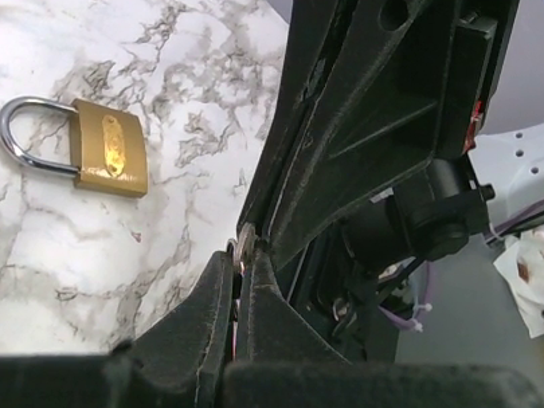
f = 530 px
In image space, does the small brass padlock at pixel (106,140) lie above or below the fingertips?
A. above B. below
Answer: A
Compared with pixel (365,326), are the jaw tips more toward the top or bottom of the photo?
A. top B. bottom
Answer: A
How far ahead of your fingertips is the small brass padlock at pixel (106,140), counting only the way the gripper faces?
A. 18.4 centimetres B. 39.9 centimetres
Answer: A
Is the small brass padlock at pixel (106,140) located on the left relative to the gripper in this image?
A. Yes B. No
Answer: A
